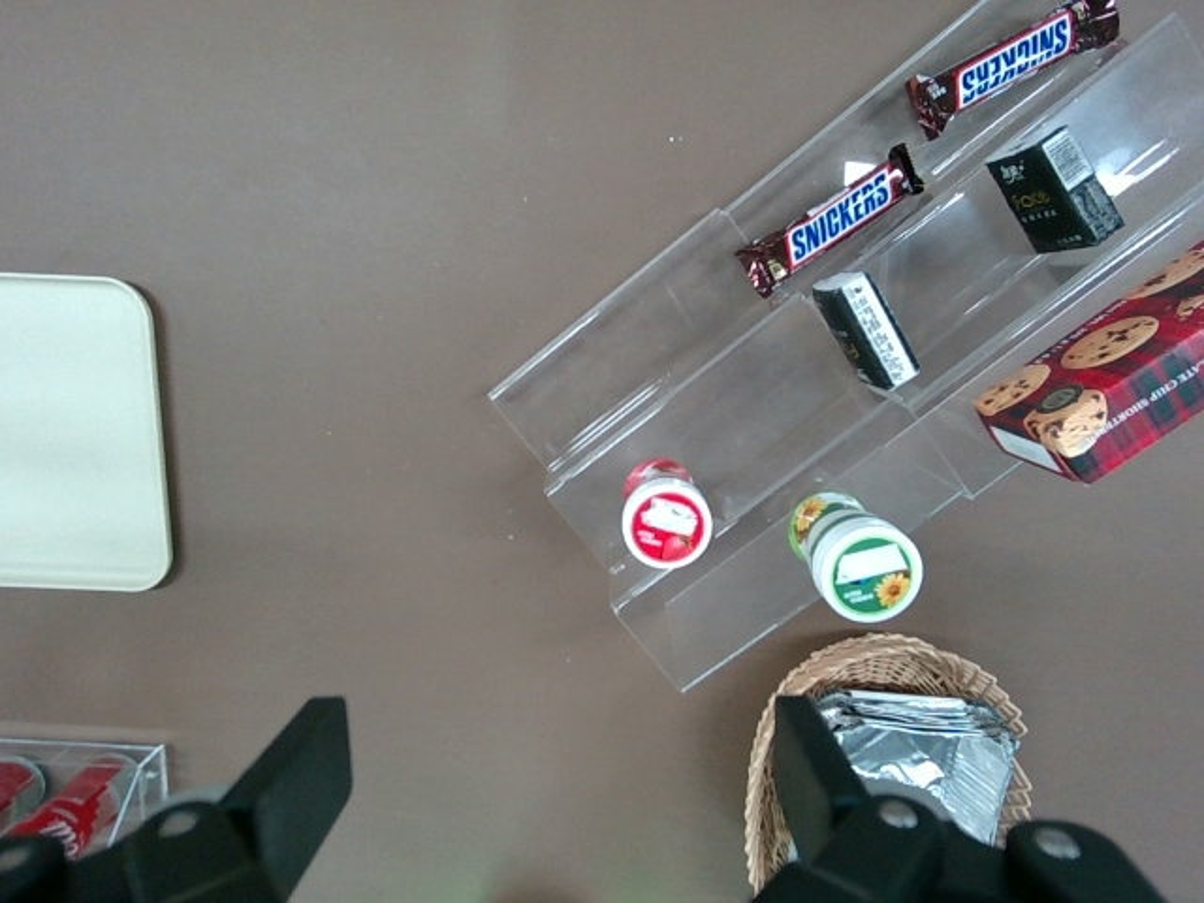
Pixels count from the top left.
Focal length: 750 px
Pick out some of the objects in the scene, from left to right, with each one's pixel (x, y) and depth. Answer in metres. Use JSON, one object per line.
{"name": "clear plastic bin", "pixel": [623, 356], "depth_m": 0.589}
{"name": "white tub red lid", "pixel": [666, 522], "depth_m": 0.401}
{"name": "clear plastic tiered shelf", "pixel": [683, 362], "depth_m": 0.589}
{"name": "clear plastic bin", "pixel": [691, 621], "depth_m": 0.566}
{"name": "chocolate candy bar", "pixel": [772, 258], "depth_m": 0.504}
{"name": "chocolate candy bar", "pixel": [860, 318], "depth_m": 0.430}
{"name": "white tub green label", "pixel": [873, 574], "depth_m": 0.367}
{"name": "wicker basket", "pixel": [898, 663], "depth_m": 0.622}
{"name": "silver foil package", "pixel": [958, 753], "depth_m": 0.580}
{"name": "clear plastic bin", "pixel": [964, 273], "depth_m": 0.581}

